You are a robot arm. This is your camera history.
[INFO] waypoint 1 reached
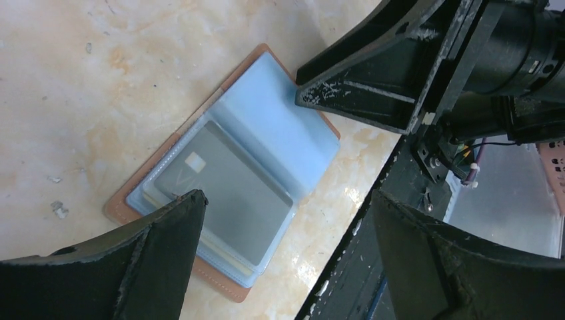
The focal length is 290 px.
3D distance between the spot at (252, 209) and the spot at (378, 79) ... 5 inches
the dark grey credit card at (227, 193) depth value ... 7 inches
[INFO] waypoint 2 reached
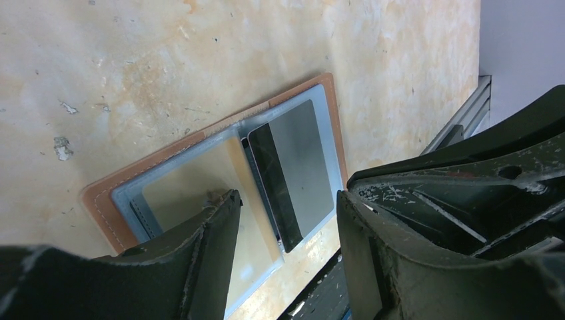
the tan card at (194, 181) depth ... 6 inches
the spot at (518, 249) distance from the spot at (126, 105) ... 8 inches
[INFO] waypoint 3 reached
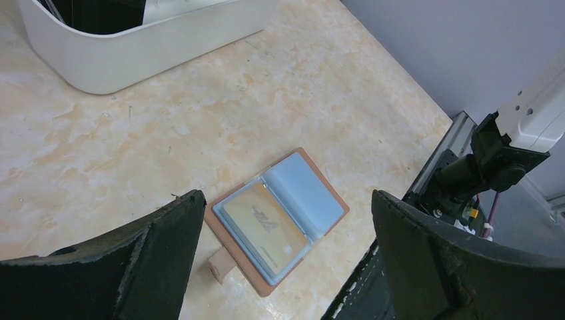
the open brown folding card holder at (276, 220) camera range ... 12 inches
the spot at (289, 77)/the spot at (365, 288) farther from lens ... the spot at (289, 77)
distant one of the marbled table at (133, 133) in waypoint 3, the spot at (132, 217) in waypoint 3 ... the marbled table at (133, 133) in waypoint 3
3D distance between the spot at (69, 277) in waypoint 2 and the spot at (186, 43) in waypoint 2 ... 5 inches
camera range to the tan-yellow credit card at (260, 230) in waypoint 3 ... 11 inches
